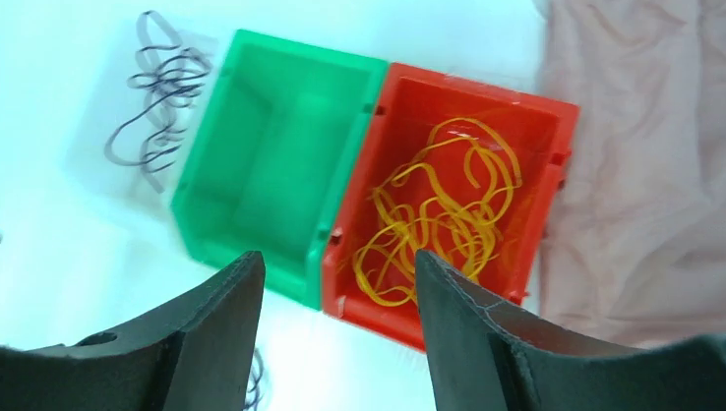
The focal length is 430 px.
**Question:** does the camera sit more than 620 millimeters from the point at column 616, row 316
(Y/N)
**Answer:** N

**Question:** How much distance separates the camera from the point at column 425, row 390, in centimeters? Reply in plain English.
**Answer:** Relative to the camera, the point at column 425, row 390 sits at a depth of 32.3 centimeters.

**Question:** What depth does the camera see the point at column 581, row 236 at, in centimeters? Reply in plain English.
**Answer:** Relative to the camera, the point at column 581, row 236 sits at a depth of 28.9 centimeters.

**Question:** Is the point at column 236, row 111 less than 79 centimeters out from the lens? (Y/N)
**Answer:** Y

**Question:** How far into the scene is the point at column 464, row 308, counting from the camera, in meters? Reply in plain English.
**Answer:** From the lens, the point at column 464, row 308 is about 0.093 meters away.

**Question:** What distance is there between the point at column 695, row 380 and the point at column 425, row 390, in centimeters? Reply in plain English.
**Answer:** The direct distance between the point at column 695, row 380 and the point at column 425, row 390 works out to 31.3 centimeters.

